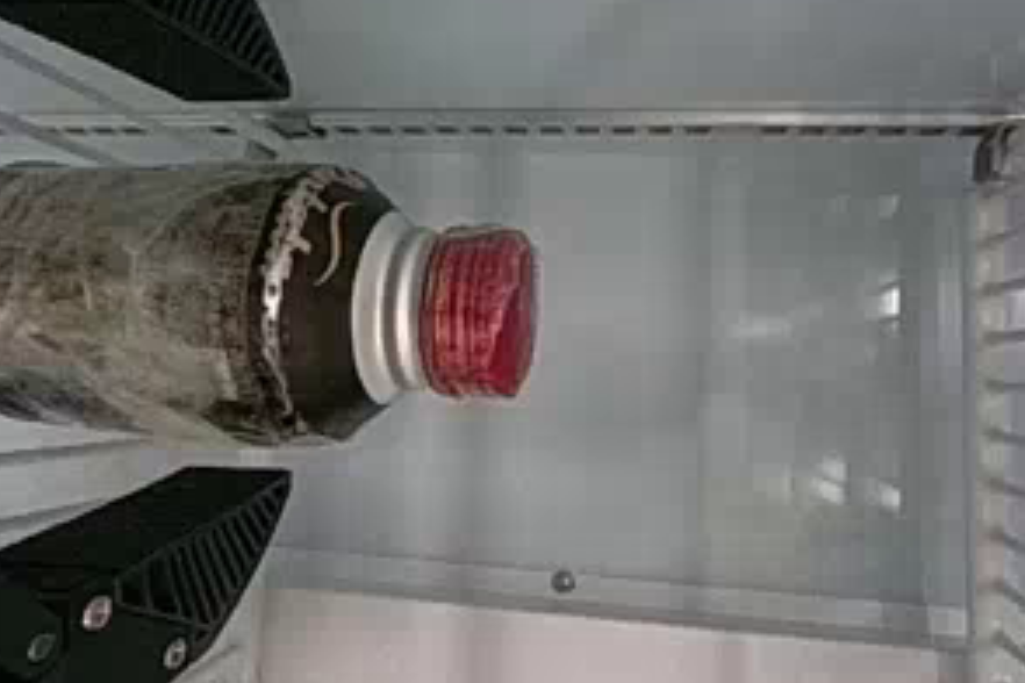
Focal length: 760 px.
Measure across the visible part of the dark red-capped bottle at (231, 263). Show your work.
Actual size ≈ 6.2 cm
Opposite edges: (231, 162), (231, 447)
Apparent size = 447 - 162 = 285 px
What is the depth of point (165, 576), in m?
0.127
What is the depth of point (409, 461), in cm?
32.2
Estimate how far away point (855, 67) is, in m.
0.234
